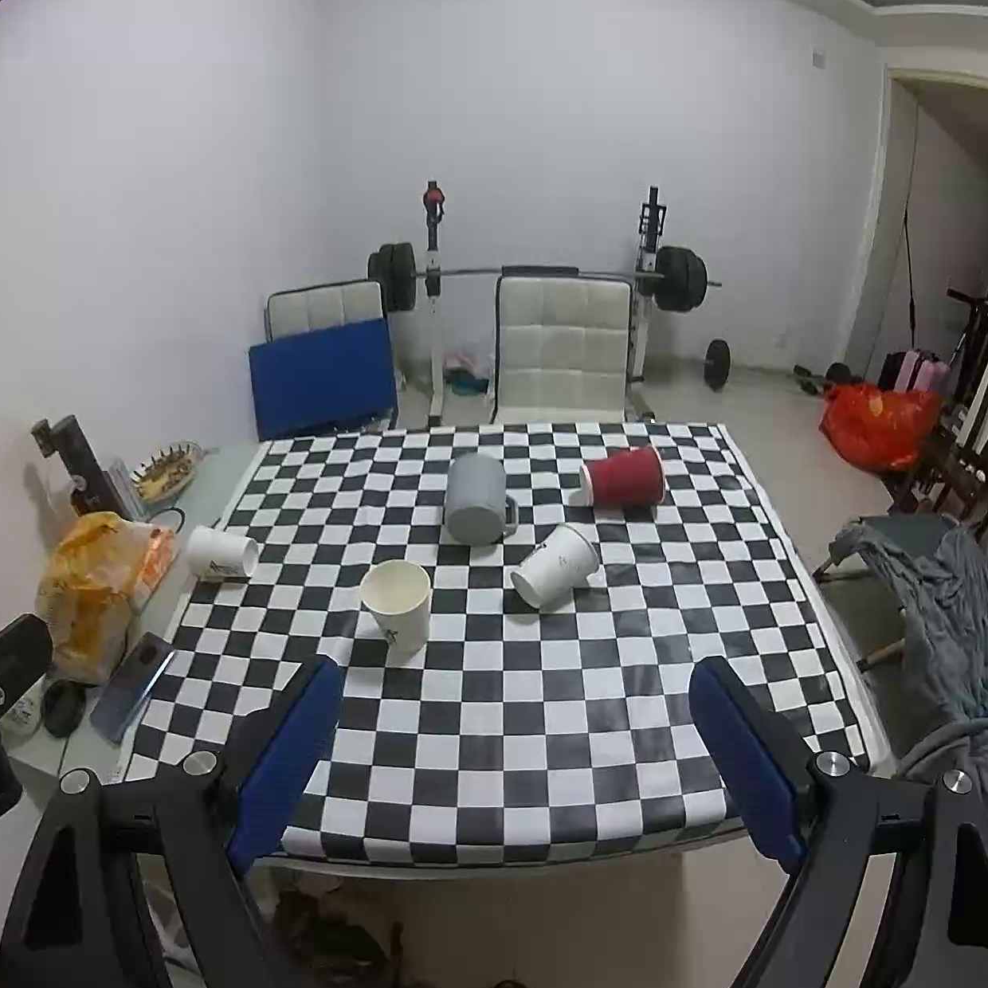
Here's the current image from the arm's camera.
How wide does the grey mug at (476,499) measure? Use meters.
approximately 0.097 meters
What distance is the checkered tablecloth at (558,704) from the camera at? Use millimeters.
approximately 524 millimeters
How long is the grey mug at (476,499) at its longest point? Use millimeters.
approximately 142 millimeters
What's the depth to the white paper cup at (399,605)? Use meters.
approximately 0.536 meters
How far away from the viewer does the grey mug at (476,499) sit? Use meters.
approximately 0.661 meters
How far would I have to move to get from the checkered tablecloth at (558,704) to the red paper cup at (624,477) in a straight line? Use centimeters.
approximately 35.5 centimeters
